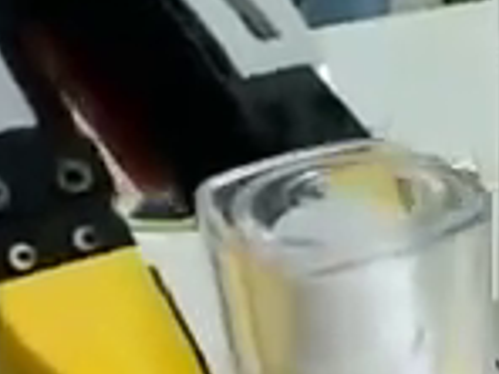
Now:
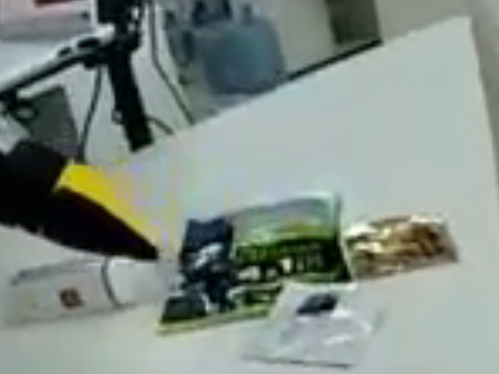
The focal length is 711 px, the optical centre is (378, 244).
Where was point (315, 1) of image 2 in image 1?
out of view
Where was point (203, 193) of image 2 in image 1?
hidden
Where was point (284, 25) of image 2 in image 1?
out of view
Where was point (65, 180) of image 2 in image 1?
moved
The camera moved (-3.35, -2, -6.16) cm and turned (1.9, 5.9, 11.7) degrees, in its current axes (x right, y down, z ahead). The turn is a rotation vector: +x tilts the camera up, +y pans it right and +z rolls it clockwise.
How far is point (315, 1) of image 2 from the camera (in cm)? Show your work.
In image 1: out of view, so can't triangulate
Depth ≈ 383.3 cm
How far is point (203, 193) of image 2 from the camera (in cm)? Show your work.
In image 1: hidden, so can't triangulate
Depth ≈ 58.2 cm
